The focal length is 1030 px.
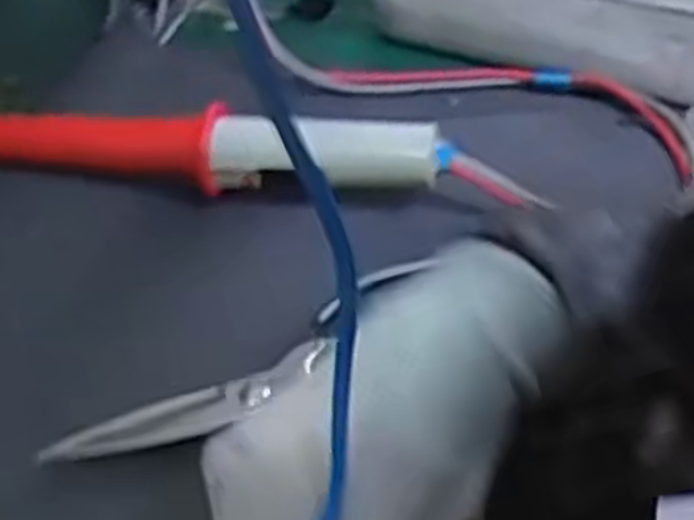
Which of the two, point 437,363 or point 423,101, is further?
point 423,101

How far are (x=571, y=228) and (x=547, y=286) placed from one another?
0.093 ft

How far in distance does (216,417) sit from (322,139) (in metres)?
0.15

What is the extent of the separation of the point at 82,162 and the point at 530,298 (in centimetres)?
28.5

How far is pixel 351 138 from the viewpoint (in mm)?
473

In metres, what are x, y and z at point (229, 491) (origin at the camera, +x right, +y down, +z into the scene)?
(-0.032, 0.063, 0.279)

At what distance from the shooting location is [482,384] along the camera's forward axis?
28.1 cm

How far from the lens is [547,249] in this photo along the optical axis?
301 millimetres

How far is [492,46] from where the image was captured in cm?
56.6

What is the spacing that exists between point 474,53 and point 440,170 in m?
0.13

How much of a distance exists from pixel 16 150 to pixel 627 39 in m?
0.31

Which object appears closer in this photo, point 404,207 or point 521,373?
point 521,373

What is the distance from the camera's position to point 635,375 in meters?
0.30

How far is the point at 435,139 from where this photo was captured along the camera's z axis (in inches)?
18.52

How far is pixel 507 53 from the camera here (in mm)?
565

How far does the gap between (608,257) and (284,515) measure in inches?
4.62

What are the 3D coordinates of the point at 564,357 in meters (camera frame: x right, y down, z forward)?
(0.061, 0.027, 0.289)

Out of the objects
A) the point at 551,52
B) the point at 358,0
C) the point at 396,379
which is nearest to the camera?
the point at 396,379

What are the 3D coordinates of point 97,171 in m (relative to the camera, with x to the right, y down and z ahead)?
(-0.122, -0.043, 0.501)

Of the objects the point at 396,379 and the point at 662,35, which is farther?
the point at 662,35

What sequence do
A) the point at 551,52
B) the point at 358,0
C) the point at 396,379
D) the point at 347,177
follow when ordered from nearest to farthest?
the point at 396,379 < the point at 347,177 < the point at 551,52 < the point at 358,0

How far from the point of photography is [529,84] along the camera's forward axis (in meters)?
0.56

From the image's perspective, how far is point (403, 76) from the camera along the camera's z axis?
0.57 meters
